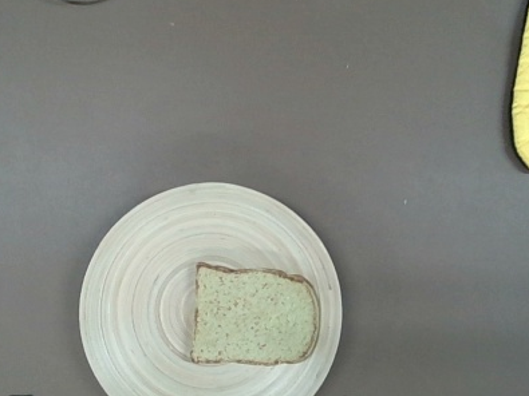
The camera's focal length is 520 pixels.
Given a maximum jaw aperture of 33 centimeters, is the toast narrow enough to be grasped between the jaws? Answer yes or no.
yes
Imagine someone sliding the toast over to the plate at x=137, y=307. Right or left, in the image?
left
